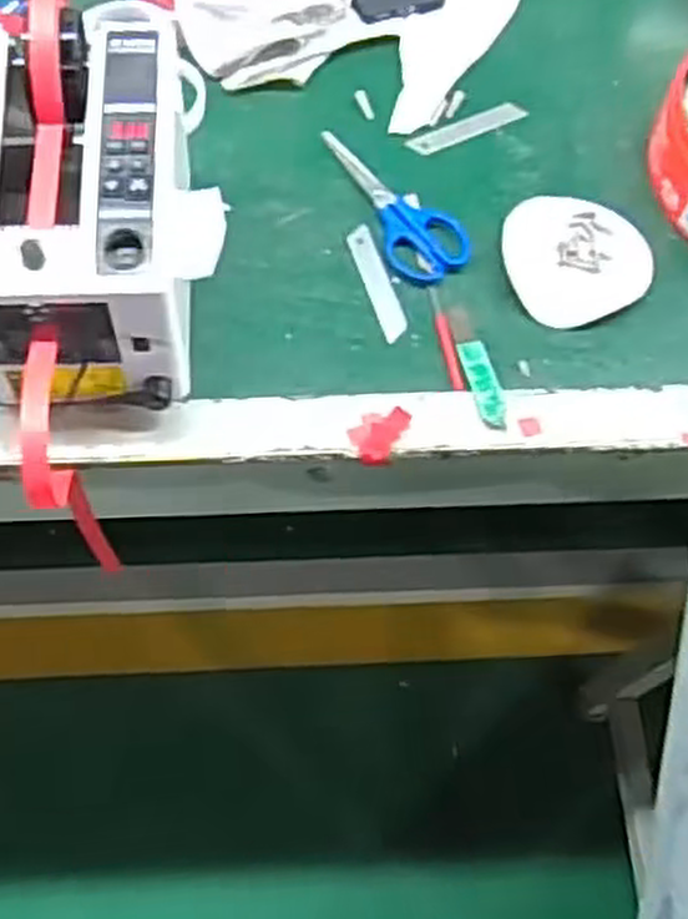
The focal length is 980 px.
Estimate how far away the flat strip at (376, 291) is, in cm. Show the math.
Edge pixels: (356, 229), (400, 339)
True size parallel to the image plane ≈ 9.0 cm
Size in the image = √((400 - 356)² + (339 - 229)²) = 118 px
Depth = focal length × true size / size in the image = 980 × 9.0 / 118 = 74.7 cm
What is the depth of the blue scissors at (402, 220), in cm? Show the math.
Edge pixels: (324, 144), (470, 247)
True size parallel to the image plane ≈ 14.0 cm
Size in the image = √((470 - 324)² + (247 - 144)²) = 179 px
Depth = focal length × true size / size in the image = 980 × 14.0 / 179 = 76.6 cm
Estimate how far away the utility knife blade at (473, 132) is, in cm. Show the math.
Edge pixels: (412, 150), (522, 108)
True size parallel to the image plane ≈ 9.6 cm
Size in the image = √((522 - 412)² + (150 - 108)²) = 118 px
Depth = focal length × true size / size in the image = 980 × 9.6 / 118 = 79.7 cm
